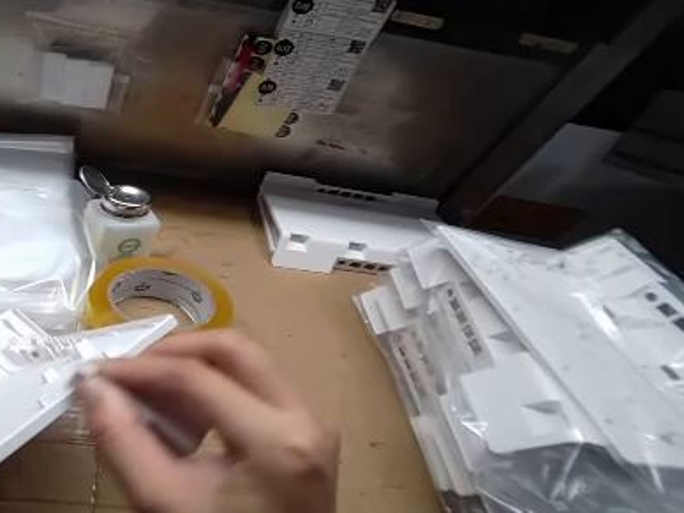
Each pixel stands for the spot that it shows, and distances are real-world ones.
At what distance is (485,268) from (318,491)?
1.023 ft

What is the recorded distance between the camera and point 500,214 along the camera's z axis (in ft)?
3.30

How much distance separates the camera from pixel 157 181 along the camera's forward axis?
0.64 metres

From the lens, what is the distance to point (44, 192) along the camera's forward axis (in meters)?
0.45

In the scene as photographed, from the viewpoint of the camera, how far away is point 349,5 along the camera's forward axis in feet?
1.70

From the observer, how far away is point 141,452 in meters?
0.19

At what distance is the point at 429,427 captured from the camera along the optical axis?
1.507ft

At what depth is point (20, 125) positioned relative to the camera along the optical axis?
50.7 centimetres

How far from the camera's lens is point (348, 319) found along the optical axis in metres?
0.55

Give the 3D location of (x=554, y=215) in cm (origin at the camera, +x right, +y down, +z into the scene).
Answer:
(30.1, -9.0, 100.1)

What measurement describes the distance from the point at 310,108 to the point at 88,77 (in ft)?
0.79

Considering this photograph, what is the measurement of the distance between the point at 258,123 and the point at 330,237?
0.601 feet

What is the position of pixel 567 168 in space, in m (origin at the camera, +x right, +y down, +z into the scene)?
(0.302, -0.174, 0.939)

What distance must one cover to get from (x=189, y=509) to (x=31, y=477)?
0.599 ft

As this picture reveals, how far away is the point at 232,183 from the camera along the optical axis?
2.183 ft

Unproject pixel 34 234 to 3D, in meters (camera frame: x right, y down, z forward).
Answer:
(-0.241, -0.021, 0.398)
